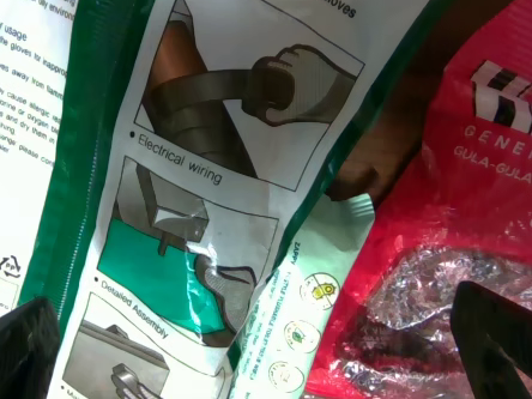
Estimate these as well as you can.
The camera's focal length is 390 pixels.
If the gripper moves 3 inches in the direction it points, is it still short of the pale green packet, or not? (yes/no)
No.
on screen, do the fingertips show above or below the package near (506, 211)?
Below.
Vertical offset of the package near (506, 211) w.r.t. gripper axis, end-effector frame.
Up 0.7 inches.
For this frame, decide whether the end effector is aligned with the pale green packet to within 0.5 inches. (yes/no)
No.
